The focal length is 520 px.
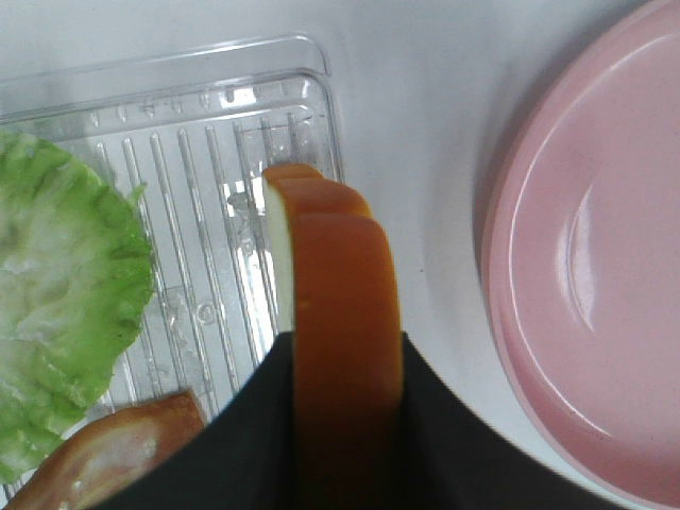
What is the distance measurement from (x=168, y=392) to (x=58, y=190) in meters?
0.096

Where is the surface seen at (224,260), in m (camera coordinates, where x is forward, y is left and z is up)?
(0.220, 0.048, -0.012)

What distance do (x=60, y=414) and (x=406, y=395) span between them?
0.158m

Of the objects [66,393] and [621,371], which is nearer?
[66,393]

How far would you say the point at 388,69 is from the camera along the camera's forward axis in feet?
0.689

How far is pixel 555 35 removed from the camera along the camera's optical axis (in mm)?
210

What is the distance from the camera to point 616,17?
20.9 centimetres

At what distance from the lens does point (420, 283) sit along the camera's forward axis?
0.225 meters

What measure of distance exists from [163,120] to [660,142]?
199 mm

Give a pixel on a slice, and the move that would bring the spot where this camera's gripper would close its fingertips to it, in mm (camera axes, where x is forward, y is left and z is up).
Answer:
[345, 320], offset (-33, -1, 17)

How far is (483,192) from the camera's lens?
220 mm

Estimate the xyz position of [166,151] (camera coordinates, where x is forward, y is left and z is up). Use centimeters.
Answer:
(21.2, 6.9, 3.2)

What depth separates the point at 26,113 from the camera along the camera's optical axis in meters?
0.208

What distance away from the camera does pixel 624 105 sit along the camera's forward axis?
0.207 m

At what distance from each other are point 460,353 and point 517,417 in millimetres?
40

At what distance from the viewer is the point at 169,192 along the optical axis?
215 mm
